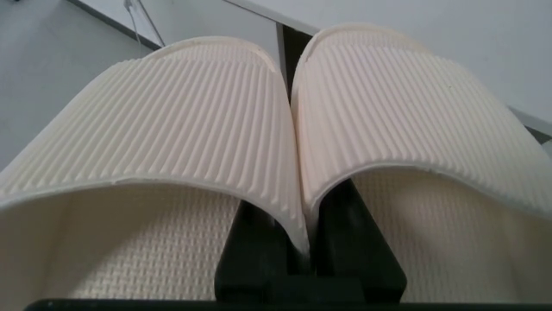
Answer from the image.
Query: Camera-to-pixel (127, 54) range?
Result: 1286 millimeters.
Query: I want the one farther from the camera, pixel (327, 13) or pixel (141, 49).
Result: Pixel (141, 49).
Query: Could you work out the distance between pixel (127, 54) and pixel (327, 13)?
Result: 1251 millimeters.
